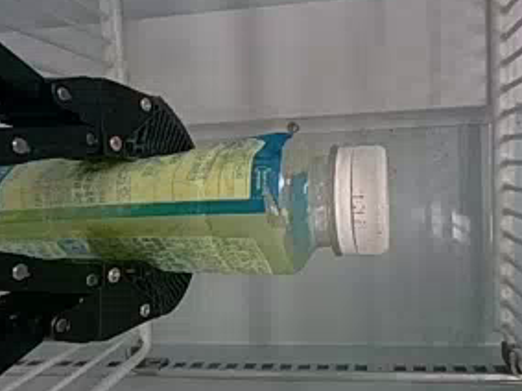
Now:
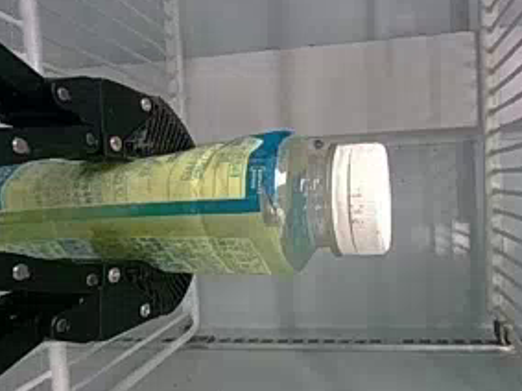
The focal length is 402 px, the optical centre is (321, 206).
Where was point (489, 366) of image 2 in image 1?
out of view
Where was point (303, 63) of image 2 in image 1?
[271, 27]
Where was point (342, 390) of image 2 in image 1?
out of view
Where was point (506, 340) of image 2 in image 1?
[517, 368]
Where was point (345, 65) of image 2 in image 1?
[324, 29]
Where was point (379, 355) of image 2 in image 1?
[363, 385]
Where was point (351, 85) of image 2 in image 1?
[331, 55]
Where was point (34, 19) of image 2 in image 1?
out of view
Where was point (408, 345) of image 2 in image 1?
[400, 373]
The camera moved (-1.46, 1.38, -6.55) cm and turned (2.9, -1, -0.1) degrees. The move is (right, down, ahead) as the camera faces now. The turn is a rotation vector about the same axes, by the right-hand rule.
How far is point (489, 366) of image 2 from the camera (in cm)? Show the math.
Match in image 1: out of view, so can't triangulate
Estimated depth ≈ 30.5 cm
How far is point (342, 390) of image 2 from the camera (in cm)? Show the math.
Match in image 1: out of view, so can't triangulate
Estimated depth ≈ 28.2 cm
